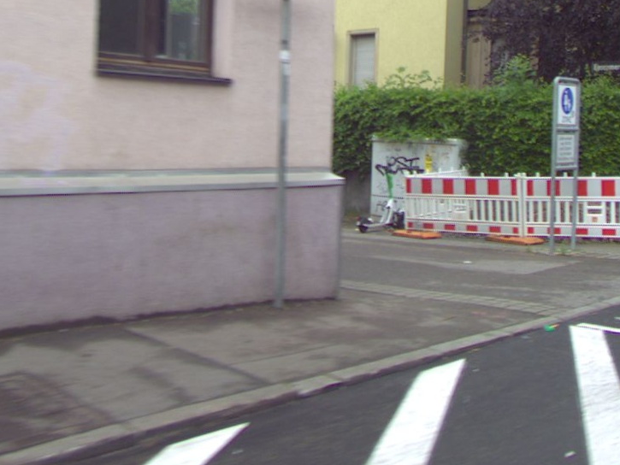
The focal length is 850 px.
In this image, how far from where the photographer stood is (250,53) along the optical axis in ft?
24.2

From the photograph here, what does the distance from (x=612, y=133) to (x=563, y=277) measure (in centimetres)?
669

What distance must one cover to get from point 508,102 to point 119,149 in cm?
1131

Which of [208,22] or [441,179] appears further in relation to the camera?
[441,179]

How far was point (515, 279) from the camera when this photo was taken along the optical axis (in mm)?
10097

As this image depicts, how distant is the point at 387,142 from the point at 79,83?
39.4 ft

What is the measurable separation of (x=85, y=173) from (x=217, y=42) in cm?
185

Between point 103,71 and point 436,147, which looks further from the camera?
point 436,147

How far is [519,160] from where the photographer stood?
16436mm

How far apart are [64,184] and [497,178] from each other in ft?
31.8

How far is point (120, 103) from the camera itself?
252 inches

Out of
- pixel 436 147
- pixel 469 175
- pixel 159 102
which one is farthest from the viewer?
pixel 436 147

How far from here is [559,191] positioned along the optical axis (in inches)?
553

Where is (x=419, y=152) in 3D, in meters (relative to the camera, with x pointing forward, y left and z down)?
(17.19, -2.15, -1.54)

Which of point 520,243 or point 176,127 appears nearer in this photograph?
point 176,127

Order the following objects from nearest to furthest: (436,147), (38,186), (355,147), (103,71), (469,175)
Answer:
(38,186) < (103,71) < (469,175) < (436,147) < (355,147)

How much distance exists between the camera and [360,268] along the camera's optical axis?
35.5 ft

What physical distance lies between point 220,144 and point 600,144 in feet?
34.8

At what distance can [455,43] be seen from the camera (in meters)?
22.3

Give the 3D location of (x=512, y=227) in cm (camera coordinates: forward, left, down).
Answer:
(1429, -323, -11)

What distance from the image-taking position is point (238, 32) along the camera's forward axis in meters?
7.25

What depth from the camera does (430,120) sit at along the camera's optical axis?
17.2 metres

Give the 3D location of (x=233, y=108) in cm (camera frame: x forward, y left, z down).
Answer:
(728, 67, -104)
